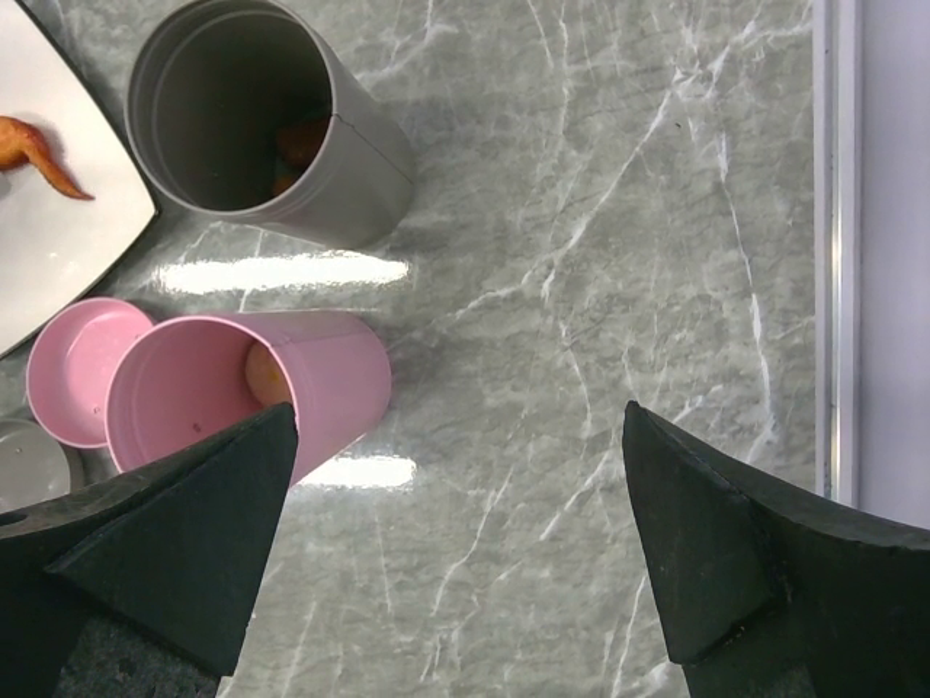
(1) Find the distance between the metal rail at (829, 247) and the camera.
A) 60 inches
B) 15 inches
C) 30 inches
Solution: B)
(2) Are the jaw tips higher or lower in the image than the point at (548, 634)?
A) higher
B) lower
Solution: A)
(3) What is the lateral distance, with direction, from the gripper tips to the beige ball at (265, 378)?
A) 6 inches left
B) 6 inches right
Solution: A)
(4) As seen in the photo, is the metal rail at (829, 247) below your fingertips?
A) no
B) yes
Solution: A)
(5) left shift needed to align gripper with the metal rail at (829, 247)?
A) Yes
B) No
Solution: B)
